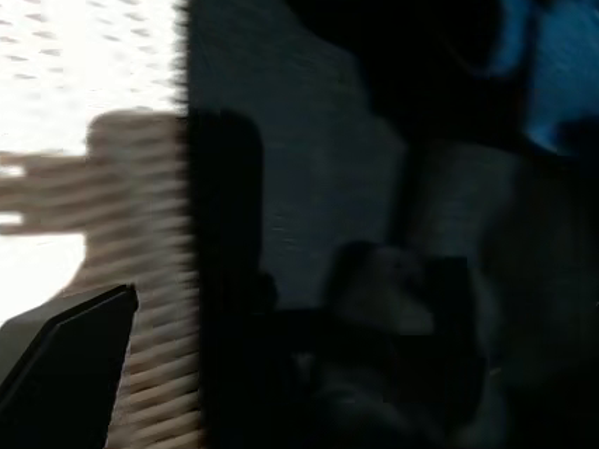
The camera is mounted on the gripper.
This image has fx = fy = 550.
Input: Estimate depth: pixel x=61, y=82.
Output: 0.143 m
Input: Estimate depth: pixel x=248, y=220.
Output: 0.170 m
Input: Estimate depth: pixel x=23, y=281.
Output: 0.136 m
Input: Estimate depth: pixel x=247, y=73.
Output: 0.171 m
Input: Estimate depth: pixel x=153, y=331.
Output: 0.152 m
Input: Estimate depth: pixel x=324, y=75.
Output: 0.186 m
